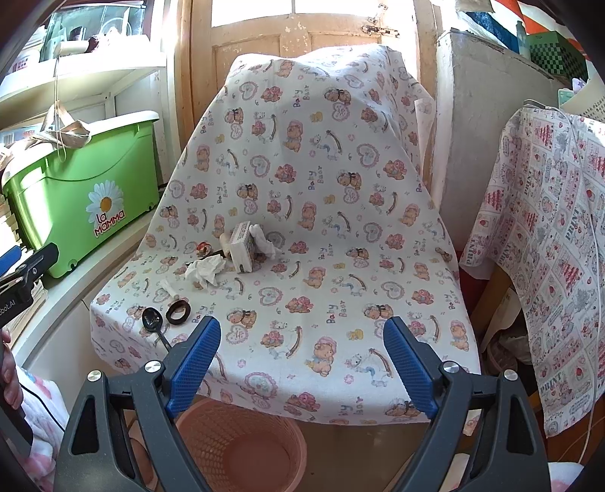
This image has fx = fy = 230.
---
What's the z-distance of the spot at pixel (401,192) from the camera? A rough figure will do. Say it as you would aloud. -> Thirty-one centimetres.
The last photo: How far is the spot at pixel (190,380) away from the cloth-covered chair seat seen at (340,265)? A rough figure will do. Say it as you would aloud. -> Thirty centimetres.
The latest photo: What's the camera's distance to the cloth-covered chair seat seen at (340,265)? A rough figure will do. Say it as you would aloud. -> Thirty-five centimetres.
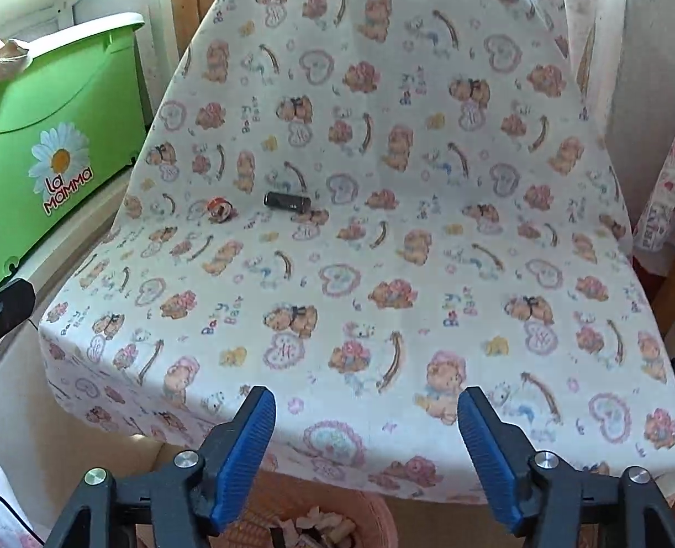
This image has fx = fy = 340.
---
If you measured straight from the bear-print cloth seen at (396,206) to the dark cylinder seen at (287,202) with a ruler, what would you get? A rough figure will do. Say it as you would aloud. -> Eleven centimetres.
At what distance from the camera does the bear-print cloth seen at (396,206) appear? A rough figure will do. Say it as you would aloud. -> Thirty-two centimetres.
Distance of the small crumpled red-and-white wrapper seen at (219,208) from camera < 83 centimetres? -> Yes.
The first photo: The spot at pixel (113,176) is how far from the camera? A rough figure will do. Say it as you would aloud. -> Thirty-eight centimetres.
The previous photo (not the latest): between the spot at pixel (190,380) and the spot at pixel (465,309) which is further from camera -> The spot at pixel (465,309).
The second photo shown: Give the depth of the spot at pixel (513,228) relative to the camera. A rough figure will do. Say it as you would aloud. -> Twenty-nine centimetres.
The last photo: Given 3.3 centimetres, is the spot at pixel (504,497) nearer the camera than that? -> No.
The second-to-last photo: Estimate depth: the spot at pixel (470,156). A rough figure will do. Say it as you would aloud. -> Thirty-six centimetres.
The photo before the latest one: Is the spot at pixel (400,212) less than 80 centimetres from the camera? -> Yes.
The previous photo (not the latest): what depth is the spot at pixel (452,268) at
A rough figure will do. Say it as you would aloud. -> Thirty-six centimetres.
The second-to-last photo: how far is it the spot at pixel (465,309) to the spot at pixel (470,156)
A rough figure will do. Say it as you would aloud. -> Thirty-three centimetres.
